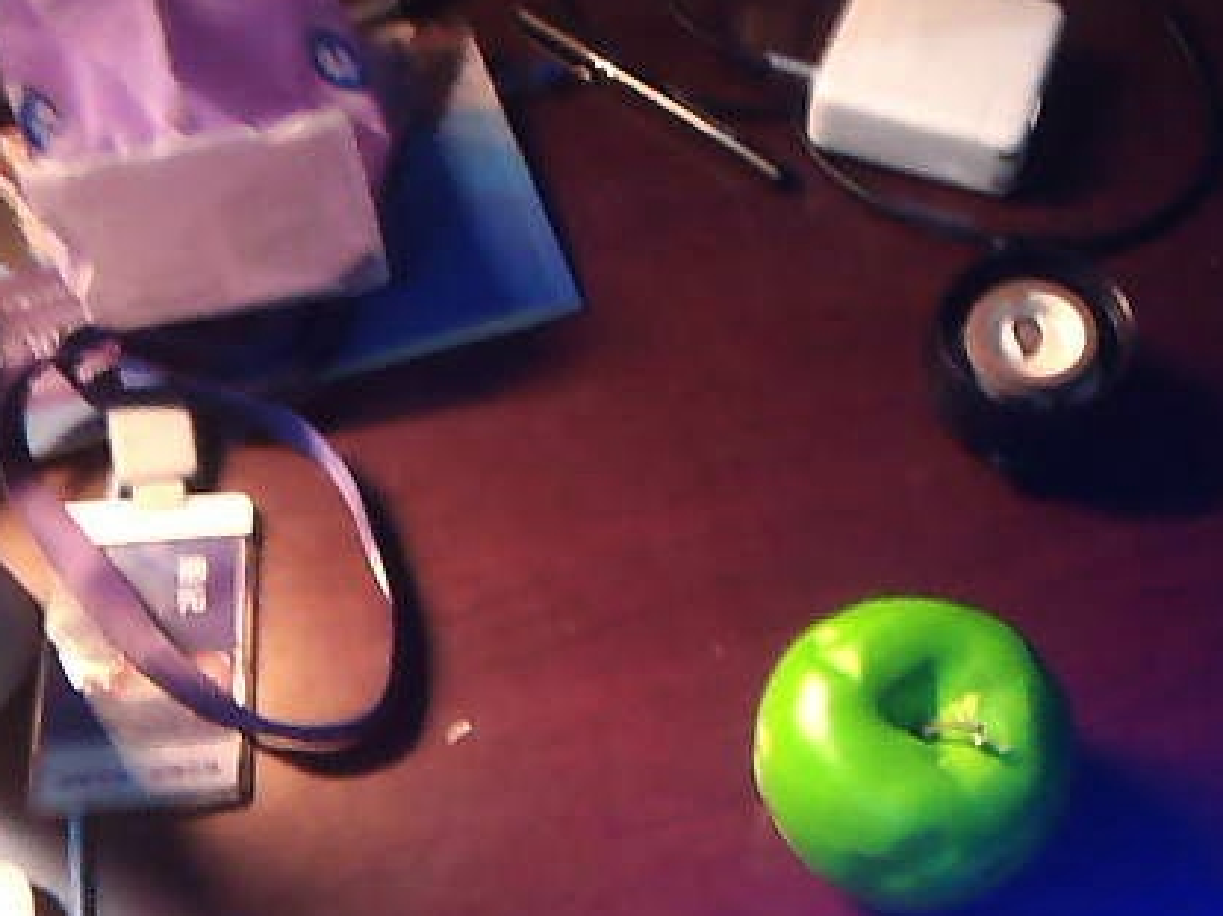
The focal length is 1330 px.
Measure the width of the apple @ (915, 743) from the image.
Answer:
I'd say 7.6 cm.
